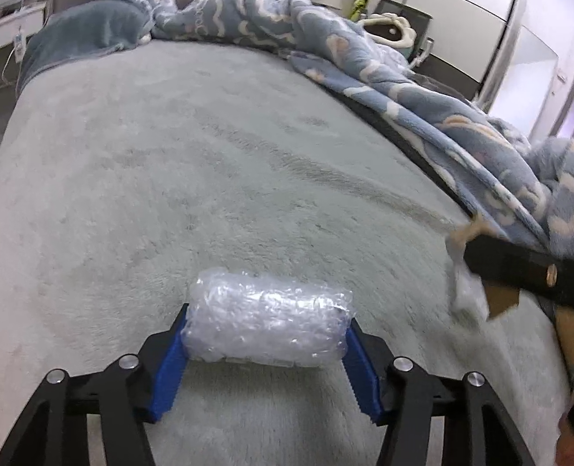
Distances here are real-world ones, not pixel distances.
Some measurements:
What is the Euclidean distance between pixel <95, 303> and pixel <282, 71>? I'd say 548 mm.
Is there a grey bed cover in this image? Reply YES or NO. YES
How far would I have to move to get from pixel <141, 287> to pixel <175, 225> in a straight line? That's roughly 47 mm.
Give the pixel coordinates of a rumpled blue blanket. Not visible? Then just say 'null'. <399, 81>
